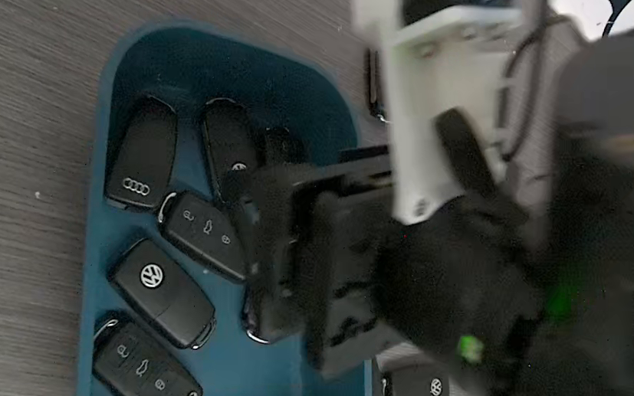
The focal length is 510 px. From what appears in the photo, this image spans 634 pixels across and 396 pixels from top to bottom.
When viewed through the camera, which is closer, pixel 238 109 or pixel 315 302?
pixel 315 302

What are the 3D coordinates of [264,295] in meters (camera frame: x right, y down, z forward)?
(-0.018, 0.032, 0.181)

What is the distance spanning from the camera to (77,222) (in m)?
0.30

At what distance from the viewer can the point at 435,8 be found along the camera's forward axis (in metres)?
0.15

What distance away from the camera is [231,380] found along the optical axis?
0.33 metres

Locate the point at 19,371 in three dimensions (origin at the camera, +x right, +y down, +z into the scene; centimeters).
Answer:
(-15.4, 8.5, 26.6)

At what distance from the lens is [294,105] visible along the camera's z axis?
36.2 centimetres

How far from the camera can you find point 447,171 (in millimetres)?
167

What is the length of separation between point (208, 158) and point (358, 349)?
0.19 m

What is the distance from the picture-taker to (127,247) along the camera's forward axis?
0.30m

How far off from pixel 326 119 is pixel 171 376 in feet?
0.60

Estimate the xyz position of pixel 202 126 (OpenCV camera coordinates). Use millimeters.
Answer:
(-75, -44, 342)

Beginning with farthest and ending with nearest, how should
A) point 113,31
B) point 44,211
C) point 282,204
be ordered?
point 113,31, point 44,211, point 282,204

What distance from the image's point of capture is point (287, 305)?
18.3 centimetres

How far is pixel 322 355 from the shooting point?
17.7 centimetres

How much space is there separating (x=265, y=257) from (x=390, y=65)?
7.2cm

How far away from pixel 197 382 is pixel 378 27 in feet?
0.73

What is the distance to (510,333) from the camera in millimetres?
142

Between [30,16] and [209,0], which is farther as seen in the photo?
[209,0]

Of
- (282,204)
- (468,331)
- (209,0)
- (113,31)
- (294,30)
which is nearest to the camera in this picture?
(468,331)

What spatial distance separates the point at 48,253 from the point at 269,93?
0.544 feet

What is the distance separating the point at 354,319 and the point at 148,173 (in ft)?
0.57

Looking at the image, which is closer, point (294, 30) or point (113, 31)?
point (113, 31)
